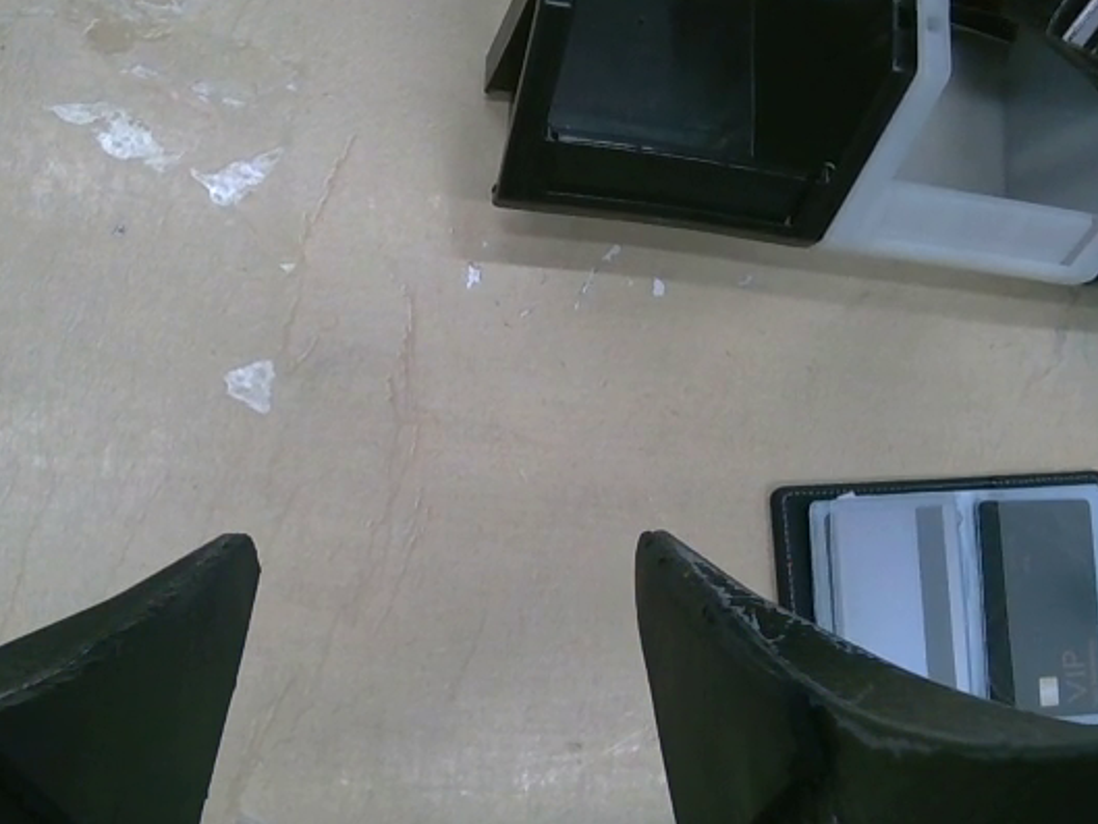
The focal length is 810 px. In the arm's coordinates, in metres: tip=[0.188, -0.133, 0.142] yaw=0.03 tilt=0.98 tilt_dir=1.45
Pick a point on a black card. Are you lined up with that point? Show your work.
Black card: at (1038, 544)
Going straight down, the gripper lands at: (375, 539)
Offset right in the picture: about 0.263 m
Offset up in the picture: about -0.003 m
Picture right, in the arm's axes = (cos(yaw), sin(yaw)) = (cos(0.03), sin(0.03)) = (1.000, 0.030)
Picture up, in the arm's axes = (-sin(yaw), cos(yaw)) = (-0.030, 1.000)
Move = offset right * picture right + offset up * picture up = 0.263 * (1.000, 0.030) + (-0.003) * (-0.030, 1.000) = (0.263, 0.005) m
New position = tip + move = (0.188, -0.133) + (0.263, 0.005) = (0.451, -0.128) m
Distance to move = sqrt(0.263^2 + 0.005^2) = 0.263 m
Lined up (within 0.02 m)? 0.263 >= 0.02, so no
